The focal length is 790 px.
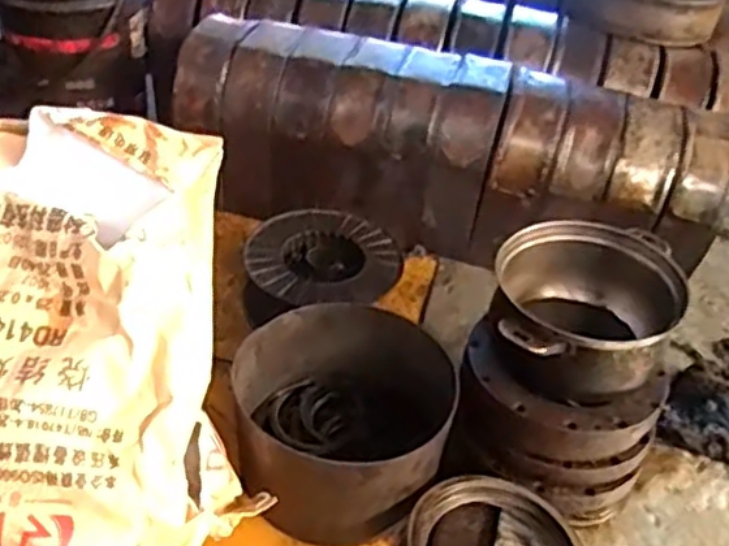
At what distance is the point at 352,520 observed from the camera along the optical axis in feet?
2.857

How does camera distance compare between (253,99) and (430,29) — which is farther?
(430,29)

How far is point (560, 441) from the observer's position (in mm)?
886

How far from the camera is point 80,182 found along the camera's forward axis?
35.65 inches

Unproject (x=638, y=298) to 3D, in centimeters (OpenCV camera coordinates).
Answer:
(33.7, 3.2, 99.4)

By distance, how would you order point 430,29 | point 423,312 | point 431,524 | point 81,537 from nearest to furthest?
point 81,537
point 431,524
point 423,312
point 430,29

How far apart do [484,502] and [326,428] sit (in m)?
0.221

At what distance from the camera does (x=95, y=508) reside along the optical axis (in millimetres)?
719

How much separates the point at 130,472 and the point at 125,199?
1.095 ft

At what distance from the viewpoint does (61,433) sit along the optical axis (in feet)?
2.403

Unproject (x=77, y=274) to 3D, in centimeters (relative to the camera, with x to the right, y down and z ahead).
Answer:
(-28.3, 0.2, 77.4)

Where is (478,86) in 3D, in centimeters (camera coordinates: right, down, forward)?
(17.7, -29.0, 126.7)

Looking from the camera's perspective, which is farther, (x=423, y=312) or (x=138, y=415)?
(x=423, y=312)

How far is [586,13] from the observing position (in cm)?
148.7

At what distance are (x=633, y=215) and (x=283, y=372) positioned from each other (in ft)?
1.934

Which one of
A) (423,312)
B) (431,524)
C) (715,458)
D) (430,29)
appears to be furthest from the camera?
(430,29)

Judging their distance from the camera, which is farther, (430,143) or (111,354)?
(430,143)

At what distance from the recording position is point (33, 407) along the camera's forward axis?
72.5cm

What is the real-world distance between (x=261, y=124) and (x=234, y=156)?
0.069 m

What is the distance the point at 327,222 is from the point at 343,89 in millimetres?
204

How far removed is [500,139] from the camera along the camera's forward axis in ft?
4.002

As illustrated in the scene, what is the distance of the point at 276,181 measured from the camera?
128.2 cm

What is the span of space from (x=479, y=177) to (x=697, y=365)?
42.0cm
